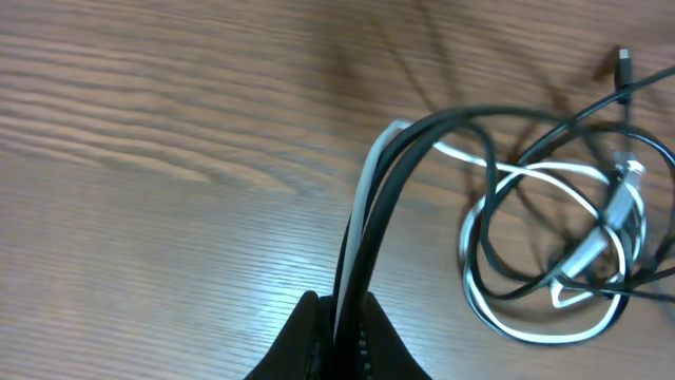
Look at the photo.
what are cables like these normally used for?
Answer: carrying power or data between devices
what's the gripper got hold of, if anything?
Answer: it looks to be holding a bunch of black and white cables between its black fingertips.
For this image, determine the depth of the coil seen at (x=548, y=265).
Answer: roughly 0.242 m
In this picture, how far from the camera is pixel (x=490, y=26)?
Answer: roughly 0.227 m
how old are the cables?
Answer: i can't tell their age from a photo.
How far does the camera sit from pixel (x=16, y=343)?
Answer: roughly 0.256 m
